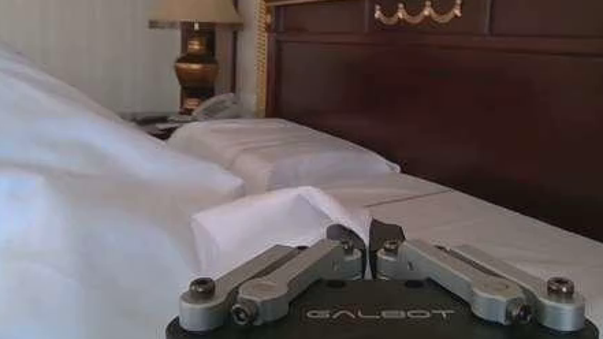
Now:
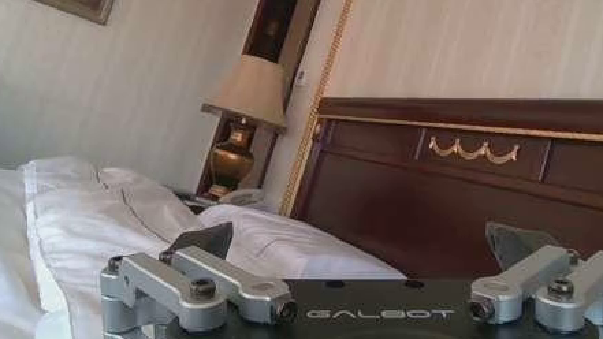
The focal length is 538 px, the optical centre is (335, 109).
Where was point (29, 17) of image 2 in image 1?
out of view
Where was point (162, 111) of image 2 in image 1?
[119, 33]
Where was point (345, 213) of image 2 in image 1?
[313, 101]
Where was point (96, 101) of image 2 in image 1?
[48, 41]
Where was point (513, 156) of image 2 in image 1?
[457, 12]
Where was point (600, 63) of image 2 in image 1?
out of view
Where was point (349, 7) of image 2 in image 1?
out of view
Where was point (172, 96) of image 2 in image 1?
[125, 15]
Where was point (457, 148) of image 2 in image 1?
[402, 13]
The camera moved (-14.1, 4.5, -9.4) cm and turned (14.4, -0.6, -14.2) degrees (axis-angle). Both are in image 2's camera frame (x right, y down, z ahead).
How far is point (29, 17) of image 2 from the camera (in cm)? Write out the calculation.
In image 1: out of view, so can't triangulate
Estimated depth ≈ 335.5 cm
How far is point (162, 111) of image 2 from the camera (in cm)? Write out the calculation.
In image 1: (119, 33)
Lens distortion: small
With the camera's turn undone = (119, 33) rotated by (-14.4, 0.6, 14.2) degrees = (137, 118)
Disparity in x = 137 - 162 = -25 px
Pixels from centre = 137 - 335 = -198 px
Depth = (focal length × move right - pixels from centre × move ahead) / disparity = (538 × (-14.1) - (-198) × (-9.4)) / (-25) = (-7585.8 - 1861.2) / (-25) = -9447 / (-25) = 377.9 cm
